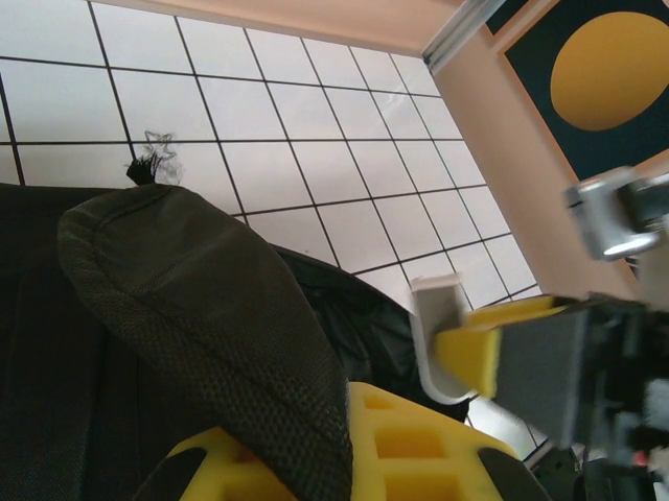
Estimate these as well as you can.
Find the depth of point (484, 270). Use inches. Estimated at 26.0 in.
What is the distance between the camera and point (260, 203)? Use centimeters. Depth: 49.3 cm.
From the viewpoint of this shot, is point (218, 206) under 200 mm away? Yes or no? no
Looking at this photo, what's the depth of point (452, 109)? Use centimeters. Roughly 82.2 cm from the viewpoint.
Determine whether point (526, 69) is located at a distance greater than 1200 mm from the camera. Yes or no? no
